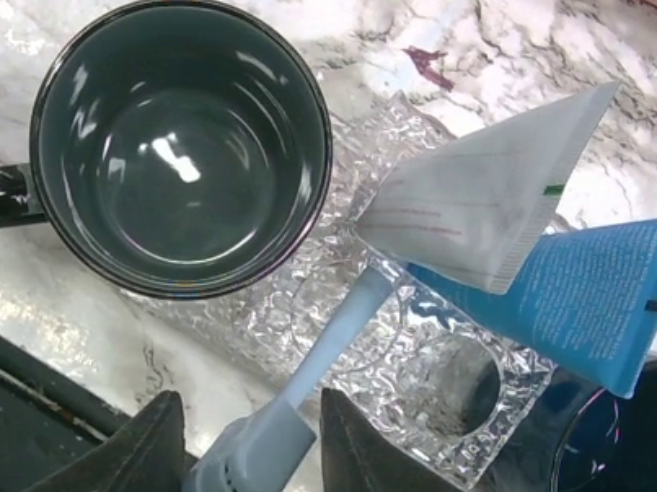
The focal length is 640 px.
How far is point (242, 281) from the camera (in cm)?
19.8
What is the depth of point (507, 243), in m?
0.137
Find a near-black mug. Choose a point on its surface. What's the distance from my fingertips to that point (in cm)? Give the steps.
Where the fingertips would meet: at (252, 407), depth ~ 14.9 cm
Near-black mug: at (180, 165), depth ~ 26.8 cm
Ahead = object depth - fingertip depth = 26.8 - 14.9 = 11.9 cm
Right of the fingertips ~ -3.5 cm
Down from the fingertips ~ -8.6 cm
Straight-line distance = sqrt(ahead**2 + right**2 + down**2) = sqrt(11.9**2 + (-3.5)**2 + (-8.6)**2) = 15.1 cm
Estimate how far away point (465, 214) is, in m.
0.159
